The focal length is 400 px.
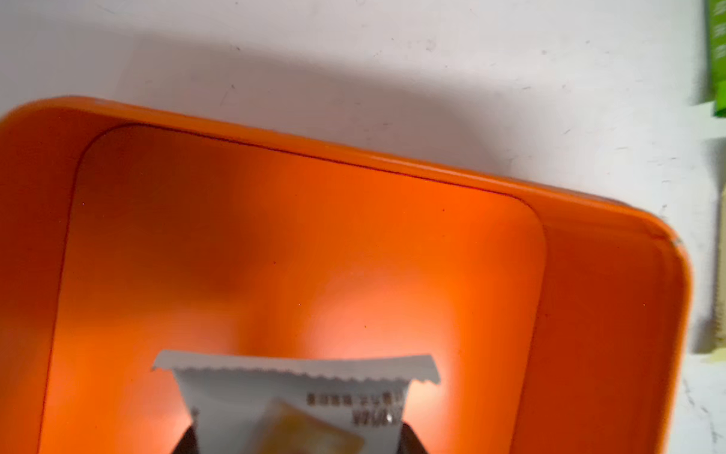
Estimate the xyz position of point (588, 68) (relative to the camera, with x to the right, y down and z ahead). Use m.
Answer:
(0.087, -0.059, 0.174)

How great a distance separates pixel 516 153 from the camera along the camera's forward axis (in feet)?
0.559

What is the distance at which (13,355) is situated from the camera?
0.106 m

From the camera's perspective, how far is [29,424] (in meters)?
0.125

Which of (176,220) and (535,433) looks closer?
(176,220)

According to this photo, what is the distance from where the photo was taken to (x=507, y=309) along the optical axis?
0.175 meters

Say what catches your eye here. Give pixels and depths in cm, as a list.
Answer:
- storage box (290,245): 15.2 cm

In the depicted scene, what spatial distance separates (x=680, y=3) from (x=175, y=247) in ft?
0.715

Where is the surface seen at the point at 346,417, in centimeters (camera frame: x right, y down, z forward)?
(-0.4, 3.1, 7.1)

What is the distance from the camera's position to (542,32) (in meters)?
0.168

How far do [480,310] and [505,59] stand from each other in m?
0.093

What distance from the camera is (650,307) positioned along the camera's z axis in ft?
0.436

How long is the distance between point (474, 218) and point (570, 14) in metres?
0.083

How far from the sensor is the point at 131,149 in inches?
5.29

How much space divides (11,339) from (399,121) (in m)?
0.145

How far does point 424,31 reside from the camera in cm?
15.7

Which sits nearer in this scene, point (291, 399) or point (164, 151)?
point (291, 399)

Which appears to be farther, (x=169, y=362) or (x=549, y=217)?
(x=549, y=217)
